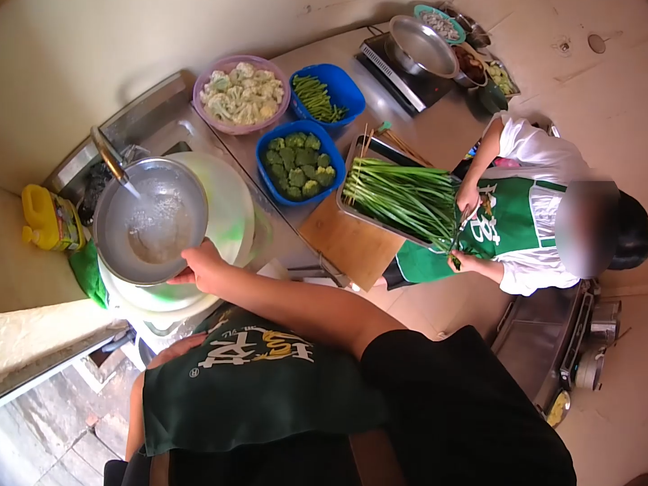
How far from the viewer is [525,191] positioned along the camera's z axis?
0.615 m

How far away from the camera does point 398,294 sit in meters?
1.741

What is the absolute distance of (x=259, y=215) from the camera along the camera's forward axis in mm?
707

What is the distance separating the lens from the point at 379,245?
2.557 ft

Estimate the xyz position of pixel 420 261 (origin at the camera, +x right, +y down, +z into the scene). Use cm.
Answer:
(45.9, 8.9, 126.1)

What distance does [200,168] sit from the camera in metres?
0.670

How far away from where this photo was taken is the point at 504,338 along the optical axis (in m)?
2.113

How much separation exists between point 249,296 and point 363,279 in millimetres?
442

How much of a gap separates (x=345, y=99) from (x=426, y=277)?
0.906 metres

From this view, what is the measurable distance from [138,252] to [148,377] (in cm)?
32.2

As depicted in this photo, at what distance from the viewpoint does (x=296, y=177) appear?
675 mm

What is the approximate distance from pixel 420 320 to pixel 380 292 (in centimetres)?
39.1

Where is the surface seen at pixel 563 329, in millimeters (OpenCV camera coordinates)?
(1849, 680, 1458)

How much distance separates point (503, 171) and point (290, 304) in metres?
0.780

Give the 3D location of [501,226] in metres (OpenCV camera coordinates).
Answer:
(0.532, -0.048, 0.707)

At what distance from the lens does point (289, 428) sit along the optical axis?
17.3 centimetres

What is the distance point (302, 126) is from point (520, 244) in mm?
721

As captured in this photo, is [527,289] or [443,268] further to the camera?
[443,268]

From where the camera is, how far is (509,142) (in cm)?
63.7
